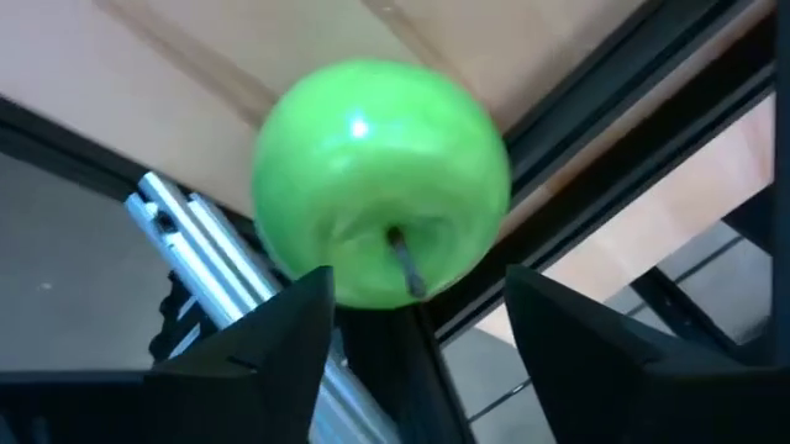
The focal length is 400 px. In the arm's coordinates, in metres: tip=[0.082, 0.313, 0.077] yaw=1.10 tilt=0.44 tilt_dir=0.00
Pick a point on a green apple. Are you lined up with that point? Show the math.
Green apple: at (375, 174)
Where the gripper would land: (409, 223)
Gap right in the picture ≈ -0.011 m
Gap up in the picture ≈ 0.019 m
Picture right, in the arm's axes = (cos(yaw), sin(yaw)) = (cos(1.10), sin(1.10)) = (0.454, 0.891)
Picture up, in the arm's axes = (-sin(yaw), cos(yaw)) = (-0.891, 0.454)
Move = gap right × picture right + gap up × picture up = -0.011 × (0.454, 0.891) + 0.019 × (-0.891, 0.454) = (-0.022, -0.001) m
Target = tip + move = (0.082, 0.313) + (-0.022, -0.001) = (0.060, 0.312) m
Distance to move = √((-0.022)² + (-0.001)²) = 0.022 m
Lined up (within 0.02 m)? 0.022 ≥ 0.02, so no
